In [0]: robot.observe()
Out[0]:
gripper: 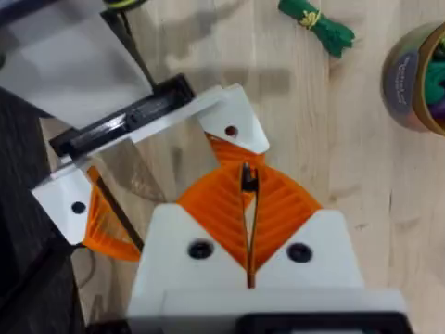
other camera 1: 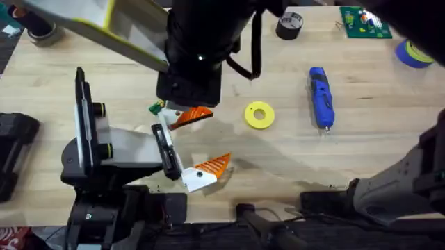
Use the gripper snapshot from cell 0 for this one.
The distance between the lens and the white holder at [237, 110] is 24.9 cm.
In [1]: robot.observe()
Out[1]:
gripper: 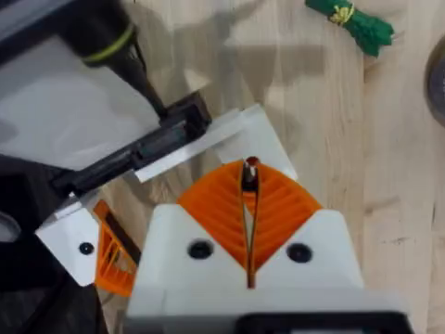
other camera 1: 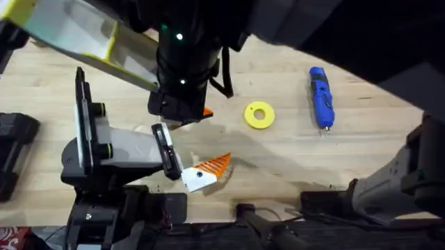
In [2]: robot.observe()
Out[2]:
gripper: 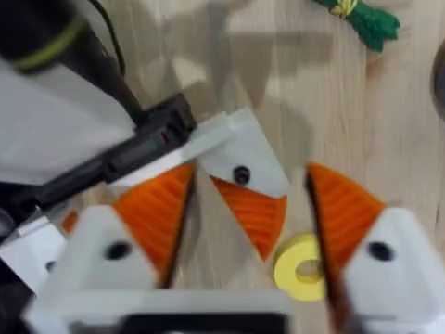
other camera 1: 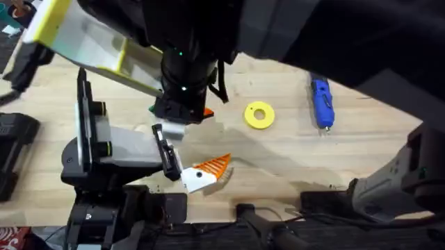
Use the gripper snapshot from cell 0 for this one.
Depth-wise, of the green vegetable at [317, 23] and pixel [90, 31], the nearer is pixel [90, 31].
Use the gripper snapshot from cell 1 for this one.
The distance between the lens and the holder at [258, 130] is 21.2 cm.
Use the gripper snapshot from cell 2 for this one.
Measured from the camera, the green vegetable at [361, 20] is 31.9 cm away.
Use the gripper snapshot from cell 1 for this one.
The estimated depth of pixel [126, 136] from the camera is 19.4 cm.
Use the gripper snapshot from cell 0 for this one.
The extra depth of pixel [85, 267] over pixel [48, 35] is 32.5 cm.
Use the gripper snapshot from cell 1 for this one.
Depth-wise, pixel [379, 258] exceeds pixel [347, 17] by 10.3 cm.
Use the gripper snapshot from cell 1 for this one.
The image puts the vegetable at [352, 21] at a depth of 34.4 cm.
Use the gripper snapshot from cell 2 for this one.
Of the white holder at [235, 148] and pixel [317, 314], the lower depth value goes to the white holder at [235, 148].
